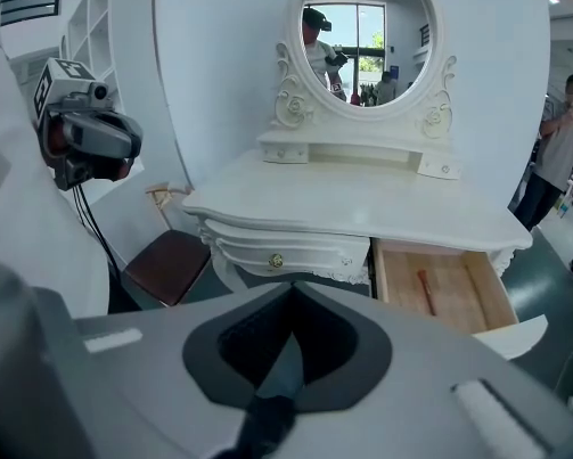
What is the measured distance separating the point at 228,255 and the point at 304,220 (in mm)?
234

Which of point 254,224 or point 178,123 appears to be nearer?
point 254,224

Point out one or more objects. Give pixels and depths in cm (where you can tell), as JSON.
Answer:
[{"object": "oval mirror", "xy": [369, 19]}, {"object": "drawer", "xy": [440, 286], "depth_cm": 34.1}]

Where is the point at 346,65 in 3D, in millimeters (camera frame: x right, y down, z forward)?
(208, -563, 414)

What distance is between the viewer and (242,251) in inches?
16.90

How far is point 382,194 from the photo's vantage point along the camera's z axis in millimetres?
418

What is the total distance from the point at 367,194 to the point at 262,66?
620 millimetres

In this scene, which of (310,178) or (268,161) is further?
(268,161)

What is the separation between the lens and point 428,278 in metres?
0.363

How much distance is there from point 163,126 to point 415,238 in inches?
47.71

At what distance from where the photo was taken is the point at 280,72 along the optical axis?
47.7 cm

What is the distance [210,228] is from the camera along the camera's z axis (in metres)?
0.427

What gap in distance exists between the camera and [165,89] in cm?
64.3

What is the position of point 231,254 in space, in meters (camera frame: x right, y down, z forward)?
(-0.145, 0.068, 0.453)

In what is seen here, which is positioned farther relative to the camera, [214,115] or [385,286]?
[214,115]

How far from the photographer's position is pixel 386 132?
1.660 ft

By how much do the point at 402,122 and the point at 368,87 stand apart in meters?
0.179

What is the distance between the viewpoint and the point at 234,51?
0.462m
